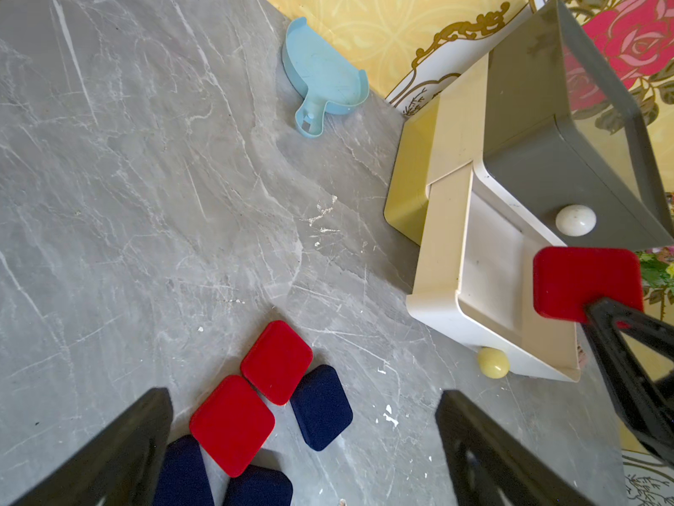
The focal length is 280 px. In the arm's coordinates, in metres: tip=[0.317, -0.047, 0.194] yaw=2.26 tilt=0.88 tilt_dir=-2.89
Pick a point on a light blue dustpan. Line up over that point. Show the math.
Light blue dustpan: pixel (325, 74)
Going straight down, the gripper lands at: (203, 364)
Gap right in the picture ~ 0.138 m
Gap up in the picture ~ 0.372 m
Picture right, in the arm's axes = (cos(yaw), sin(yaw)) = (cos(2.26), sin(2.26)) = (-0.636, 0.772)
Picture up, in the arm's axes = (-sin(yaw), cos(yaw)) = (-0.772, -0.636)
Move = gap right * picture right + gap up * picture up = 0.138 * (-0.636, 0.772) + 0.372 * (-0.772, -0.636) = (-0.375, -0.130) m
Goal = tip + move = (0.317, -0.047) + (-0.375, -0.130) = (-0.058, -0.177) m
Length of the move = sqrt((-0.375)**2 + (-0.130)**2) = 0.397 m
Already lined up (within 0.02 m)? 0.397 >= 0.02, so no
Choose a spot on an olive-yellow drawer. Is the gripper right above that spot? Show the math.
Olive-yellow drawer: pixel (409, 184)
Going straight down, the gripper lands at: (203, 364)
Gap right in the picture ~ 0.243 m
Gap up in the picture ~ 0.210 m
Picture right, in the arm's axes = (cos(yaw), sin(yaw)) = (cos(2.26), sin(2.26)) = (-0.636, 0.772)
Picture up, in the arm's axes = (-sin(yaw), cos(yaw)) = (-0.772, -0.636)
Move = gap right * picture right + gap up * picture up = 0.243 * (-0.636, 0.772) + 0.210 * (-0.772, -0.636) = (-0.317, 0.054) m
Goal = tip + move = (0.317, -0.047) + (-0.317, 0.054) = (0.000, 0.007) m
Length of the move = sqrt((-0.317)**2 + 0.054**2) = 0.322 m
Lined up (within 0.02 m)? 0.322 >= 0.02, so no
